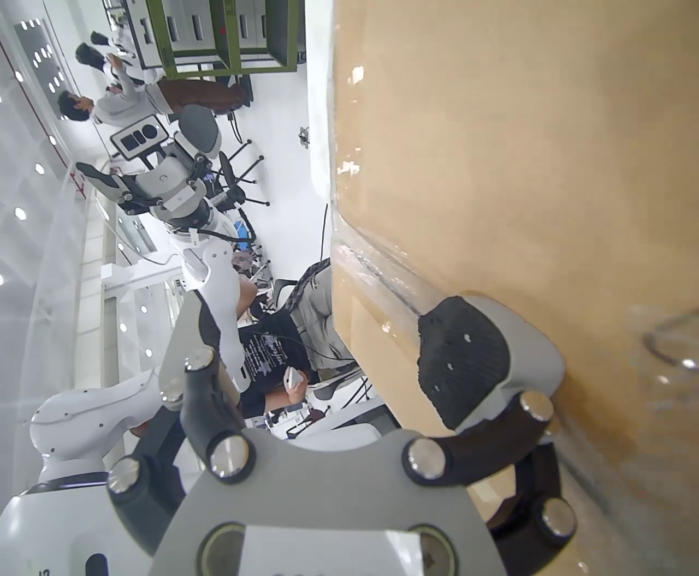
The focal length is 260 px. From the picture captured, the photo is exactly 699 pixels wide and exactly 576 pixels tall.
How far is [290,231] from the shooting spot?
269.8 centimetres

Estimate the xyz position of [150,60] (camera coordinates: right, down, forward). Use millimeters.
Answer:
(-1011, -1155, 1273)

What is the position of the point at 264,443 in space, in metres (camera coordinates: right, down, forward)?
(-0.019, 0.040, 0.061)

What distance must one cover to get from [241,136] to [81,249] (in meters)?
4.253

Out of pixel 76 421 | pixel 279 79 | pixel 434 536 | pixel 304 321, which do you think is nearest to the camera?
pixel 434 536

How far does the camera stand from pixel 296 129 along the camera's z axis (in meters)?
1.928

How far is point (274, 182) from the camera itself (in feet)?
8.727

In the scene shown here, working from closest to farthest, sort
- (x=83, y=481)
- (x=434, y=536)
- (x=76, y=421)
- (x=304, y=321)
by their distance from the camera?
(x=434, y=536), (x=83, y=481), (x=76, y=421), (x=304, y=321)

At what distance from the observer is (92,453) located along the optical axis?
1.272 feet

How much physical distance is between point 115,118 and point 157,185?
2270mm

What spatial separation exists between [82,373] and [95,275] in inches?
69.24

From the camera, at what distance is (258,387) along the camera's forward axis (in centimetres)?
90.0

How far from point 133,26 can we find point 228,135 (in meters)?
2.369

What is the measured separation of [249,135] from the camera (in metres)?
2.912

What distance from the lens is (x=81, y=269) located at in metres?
4.523

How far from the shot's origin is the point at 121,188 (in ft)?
0.879

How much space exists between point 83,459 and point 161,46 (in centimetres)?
169.2

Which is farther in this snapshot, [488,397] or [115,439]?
[115,439]

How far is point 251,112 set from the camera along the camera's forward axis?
2.644 m

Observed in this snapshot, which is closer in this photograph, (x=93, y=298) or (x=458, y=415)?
(x=458, y=415)

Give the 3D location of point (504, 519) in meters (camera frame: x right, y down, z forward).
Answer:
(0.041, 0.061, 0.060)

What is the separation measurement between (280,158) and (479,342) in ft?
8.529

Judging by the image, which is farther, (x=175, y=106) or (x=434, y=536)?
(x=175, y=106)
